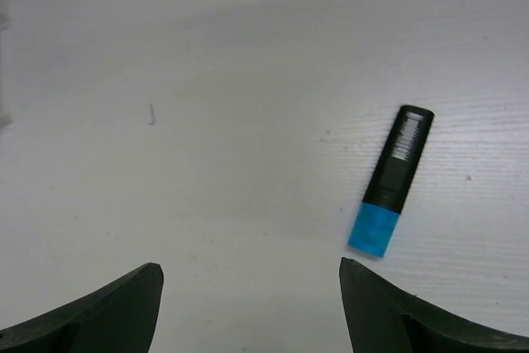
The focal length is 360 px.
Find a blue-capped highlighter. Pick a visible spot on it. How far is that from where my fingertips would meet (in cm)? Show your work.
Where the fingertips would meet: at (250, 268), depth ≈ 14.9 cm
Blue-capped highlighter: at (387, 189), depth ≈ 24.3 cm
Ahead = object depth - fingertip depth = 24.3 - 14.9 = 9.4 cm
Right of the fingertips ≈ 8.9 cm
Down from the fingertips ≈ -4.1 cm
Straight-line distance = sqrt(ahead^2 + right^2 + down^2) = sqrt(9.4^2 + 8.9^2 + (-4.1)^2) = 13.6 cm
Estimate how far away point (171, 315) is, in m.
0.301
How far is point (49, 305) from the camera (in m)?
0.337
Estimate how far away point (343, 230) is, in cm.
26.5
